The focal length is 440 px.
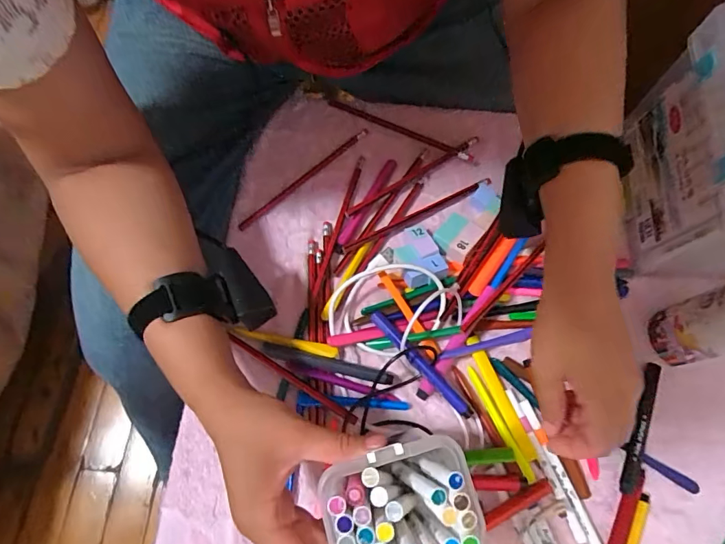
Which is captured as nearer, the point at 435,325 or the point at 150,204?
the point at 150,204

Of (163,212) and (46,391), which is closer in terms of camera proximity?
(163,212)

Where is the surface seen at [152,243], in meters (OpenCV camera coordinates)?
(-0.168, -0.023, 0.357)

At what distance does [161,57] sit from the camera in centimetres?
45.3

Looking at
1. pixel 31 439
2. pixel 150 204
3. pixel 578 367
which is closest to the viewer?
pixel 578 367

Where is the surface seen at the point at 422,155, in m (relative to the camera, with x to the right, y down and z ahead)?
(0.069, -0.134, 0.508)

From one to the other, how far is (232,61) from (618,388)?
18.38 inches

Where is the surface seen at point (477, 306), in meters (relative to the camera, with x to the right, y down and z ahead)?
(0.113, 0.034, 0.434)

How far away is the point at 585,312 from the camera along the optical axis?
30.9 cm

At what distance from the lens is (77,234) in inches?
14.21

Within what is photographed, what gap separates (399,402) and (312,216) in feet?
0.704

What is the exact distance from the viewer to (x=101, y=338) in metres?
0.395

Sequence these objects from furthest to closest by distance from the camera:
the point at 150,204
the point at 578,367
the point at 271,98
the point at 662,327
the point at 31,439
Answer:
1. the point at 31,439
2. the point at 271,98
3. the point at 662,327
4. the point at 150,204
5. the point at 578,367

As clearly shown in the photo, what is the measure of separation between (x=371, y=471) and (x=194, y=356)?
153 millimetres

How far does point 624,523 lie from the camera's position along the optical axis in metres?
0.378

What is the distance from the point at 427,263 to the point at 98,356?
315mm

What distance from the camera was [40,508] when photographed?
83.1 cm

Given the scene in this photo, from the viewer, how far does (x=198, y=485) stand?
0.388 meters

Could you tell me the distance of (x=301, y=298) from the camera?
450 millimetres

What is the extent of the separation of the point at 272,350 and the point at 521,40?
0.349 m

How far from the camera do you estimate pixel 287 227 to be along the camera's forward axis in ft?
1.573

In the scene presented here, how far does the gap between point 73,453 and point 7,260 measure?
1.239 feet

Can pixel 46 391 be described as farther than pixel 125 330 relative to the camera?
Yes
